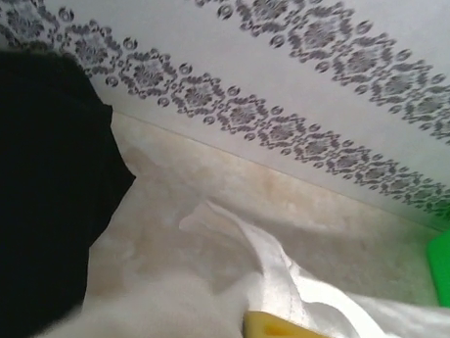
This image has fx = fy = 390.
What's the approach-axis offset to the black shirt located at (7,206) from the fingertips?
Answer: Roughly 17.0 centimetres.
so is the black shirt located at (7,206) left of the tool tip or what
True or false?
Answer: True.
